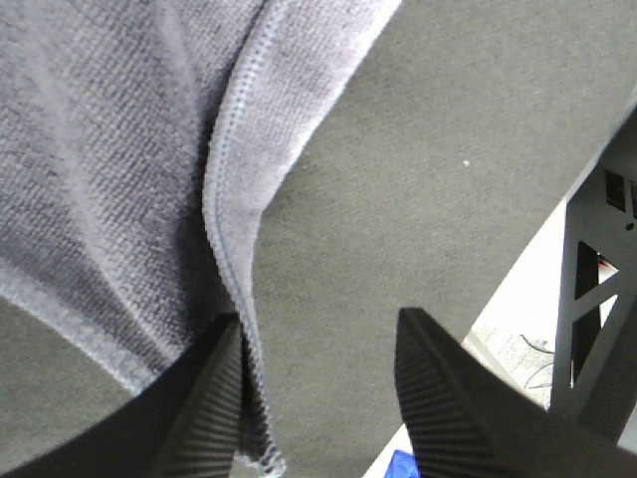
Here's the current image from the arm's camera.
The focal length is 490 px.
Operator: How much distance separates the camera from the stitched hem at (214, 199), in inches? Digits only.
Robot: 5.1
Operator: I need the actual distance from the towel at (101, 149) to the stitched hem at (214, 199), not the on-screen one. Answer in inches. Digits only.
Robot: 1.2
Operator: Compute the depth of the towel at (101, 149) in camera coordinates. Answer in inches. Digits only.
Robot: 4.5
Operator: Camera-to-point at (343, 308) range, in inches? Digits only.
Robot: 7.2
